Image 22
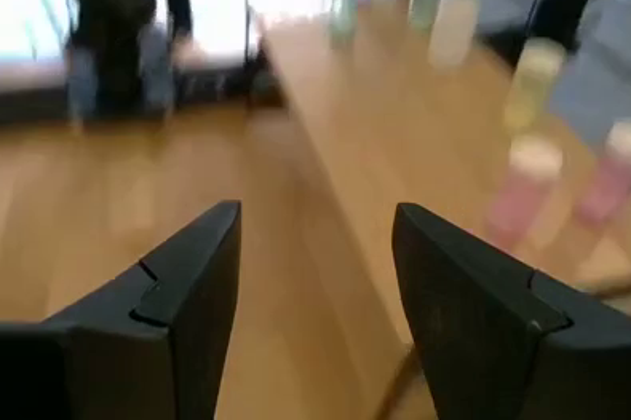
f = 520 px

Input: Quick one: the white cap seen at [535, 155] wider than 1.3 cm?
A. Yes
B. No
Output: A
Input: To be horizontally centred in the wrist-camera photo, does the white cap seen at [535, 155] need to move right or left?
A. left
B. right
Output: A
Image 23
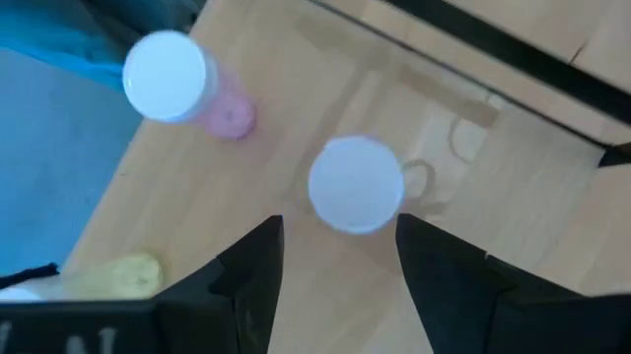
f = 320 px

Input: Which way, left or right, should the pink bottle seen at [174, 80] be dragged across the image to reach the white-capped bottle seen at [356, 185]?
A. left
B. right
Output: B
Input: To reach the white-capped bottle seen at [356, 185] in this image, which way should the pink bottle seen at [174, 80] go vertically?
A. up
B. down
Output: B
